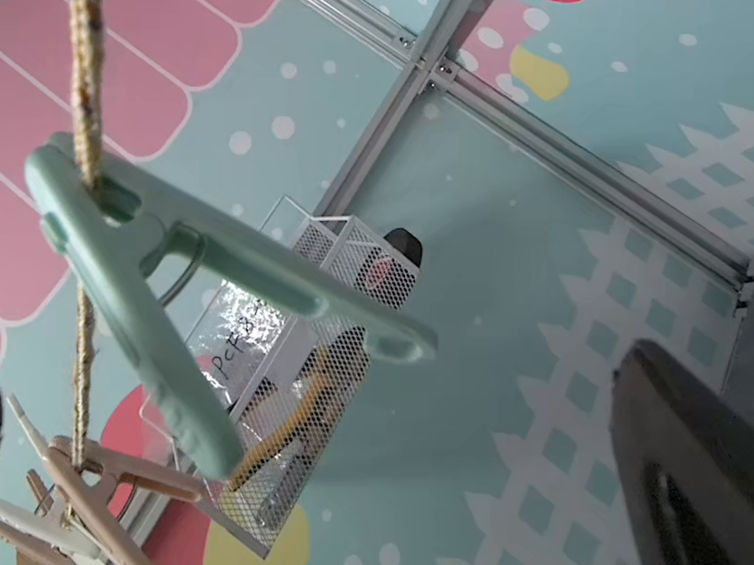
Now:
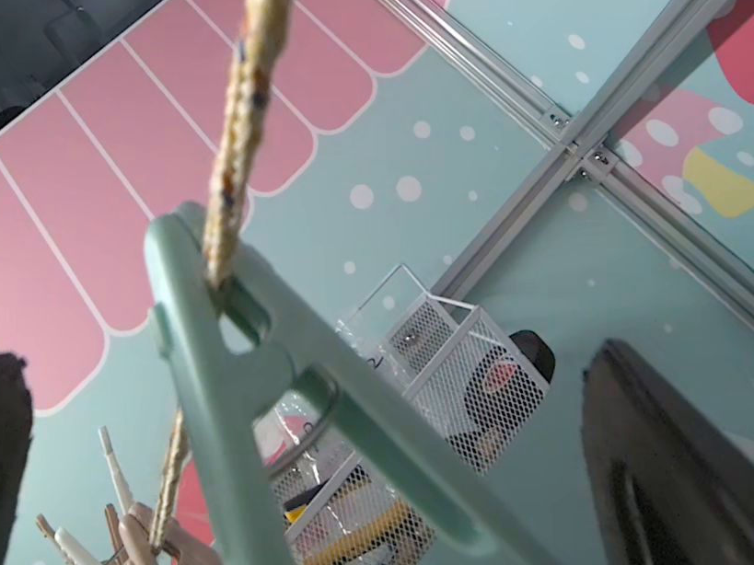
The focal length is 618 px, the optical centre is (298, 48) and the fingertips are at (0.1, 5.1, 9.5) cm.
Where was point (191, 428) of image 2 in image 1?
[90, 301]
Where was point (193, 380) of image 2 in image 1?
[85, 258]
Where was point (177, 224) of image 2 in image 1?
[50, 151]
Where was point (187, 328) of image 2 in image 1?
[73, 220]
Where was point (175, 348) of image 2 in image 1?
[65, 237]
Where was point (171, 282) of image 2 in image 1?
[54, 192]
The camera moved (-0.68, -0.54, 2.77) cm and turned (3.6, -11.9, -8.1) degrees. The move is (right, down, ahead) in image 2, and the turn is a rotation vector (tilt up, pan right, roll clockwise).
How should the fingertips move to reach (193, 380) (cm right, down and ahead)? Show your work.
Same point in image 1: (85, 258)
Lens distortion: small
Corrected for the turn = (85, 258) rotated by (-3.6, 11.9, 8.1) degrees = (189, 267)
Parallax in y = 267 - 380 = -113 px
Pixels from centre = 267 - 48 = 219 px
Depth = (focal length * move down - pixels from centre * move ahead) / parallax = (618 * (-0.54) - 219 * 2.77) / (-113) = (-333.72 - 606.63) / (-113) = -940.35 / (-113) = 8.3 cm
Right of the camera ~ -1.4 cm
Down from the camera ~ 4.2 cm
From the fingertips = (right, down, depth) - fingertips = (-1.4, 4.2, 8.3) - (0.1, 5.1, 9.5) = (-1.5, -0.9, -1.2) cm
Would closing now pinch that exact spot? maybe
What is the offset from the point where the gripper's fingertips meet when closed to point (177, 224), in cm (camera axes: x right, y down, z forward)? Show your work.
Same point in image 1: (50, 151)
Lens distortion: small
Corrected for the turn = (50, 151) rotated by (-3.6, 11.9, 8.1) degrees = (173, 158)
Parallax in y = 158 - 224 = -66 px
Pixels from centre = 158 - 48 = 110 px
Depth = (focal length * move down - pixels from centre * move ahead) / parallax = (618 * (-0.54) - 110 * 2.77) / (-66) = (-333.72 - 304.7) / (-66) = -638.42 / (-66) = 9.7 cm
Right of the camera ~ -1.9 cm
Down from the camera ~ 2.6 cm
From the fingertips = (right, down, depth) - fingertips = (-1.9, 2.6, 9.7) - (0.1, 5.1, 9.5) = (-2.0, -2.5, 0.2) cm
Would closing now pinch that exact spot? no
